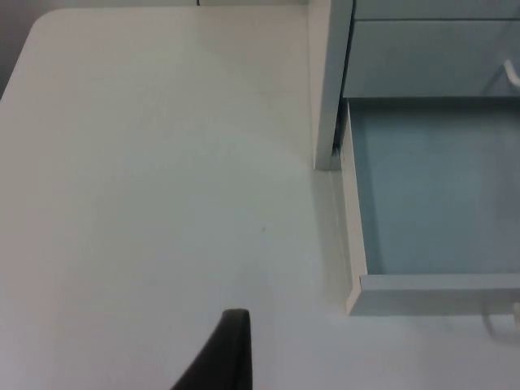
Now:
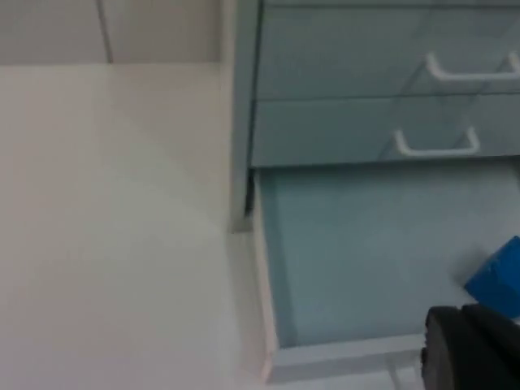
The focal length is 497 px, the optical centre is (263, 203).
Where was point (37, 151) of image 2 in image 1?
[131, 88]
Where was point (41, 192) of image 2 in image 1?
[135, 127]
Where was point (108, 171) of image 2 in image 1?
[197, 109]
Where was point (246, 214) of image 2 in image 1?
[333, 151]
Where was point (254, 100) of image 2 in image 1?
[354, 19]
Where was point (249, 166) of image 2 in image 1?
[341, 98]
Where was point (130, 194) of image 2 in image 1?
[218, 131]
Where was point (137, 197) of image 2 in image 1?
[225, 134]
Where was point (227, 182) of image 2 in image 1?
[317, 115]
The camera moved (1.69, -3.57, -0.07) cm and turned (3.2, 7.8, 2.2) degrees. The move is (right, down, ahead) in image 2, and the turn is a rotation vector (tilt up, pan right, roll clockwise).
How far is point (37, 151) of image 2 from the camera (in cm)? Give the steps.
Match in image 1: (131, 88)
Lens distortion: small
With the camera's turn undone = (131, 88) rotated by (-3.2, -7.8, -2.2) degrees = (53, 119)
Disparity in y = 119 - 151 = -32 px
Pixels from centre = 119 - 203 = -84 px
Depth = (focal length * move down - pixels from centre * move ahead) / disparity = (497 * (-3.57) - (-84) * (-0.07)) / (-32) = (-1774.29 - 5.88) / (-32) = -1780.17 / (-32) = 55.6 cm
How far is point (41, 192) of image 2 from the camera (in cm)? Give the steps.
Match in image 1: (135, 127)
Lens distortion: small
With the camera's turn undone = (135, 127) rotated by (-3.2, -7.8, -2.2) degrees = (58, 159)
Disparity in y = 159 - 192 = -33 px
Pixels from centre = 159 - 203 = -44 px
Depth = (focal length * move down - pixels from centre * move ahead) / disparity = (497 * (-3.57) - (-44) * (-0.07)) / (-33) = (-1774.29 - 3.08) / (-33) = -1777.37 / (-33) = 53.9 cm
